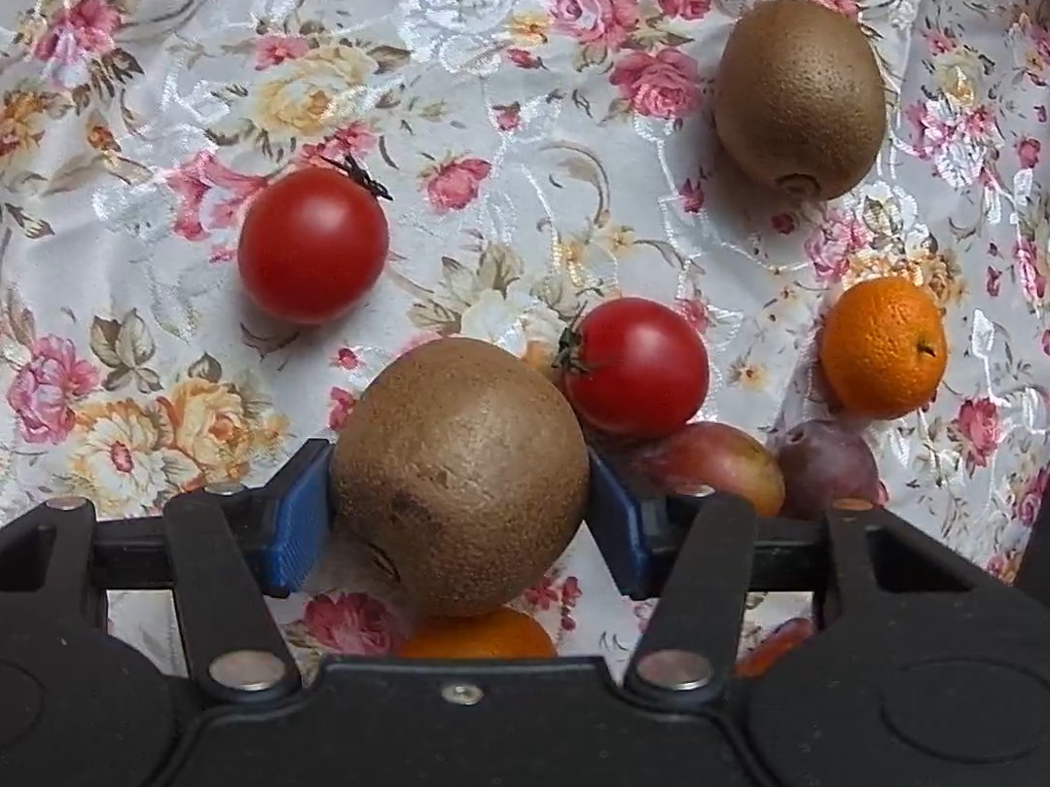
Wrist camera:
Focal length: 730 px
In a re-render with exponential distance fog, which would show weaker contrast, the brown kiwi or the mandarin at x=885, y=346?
the mandarin

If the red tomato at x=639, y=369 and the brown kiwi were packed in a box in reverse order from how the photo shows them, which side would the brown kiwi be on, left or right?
right

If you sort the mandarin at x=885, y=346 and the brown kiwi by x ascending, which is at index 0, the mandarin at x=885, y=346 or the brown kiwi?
the brown kiwi

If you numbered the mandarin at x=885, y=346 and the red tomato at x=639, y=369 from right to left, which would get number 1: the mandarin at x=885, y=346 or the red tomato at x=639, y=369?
the mandarin

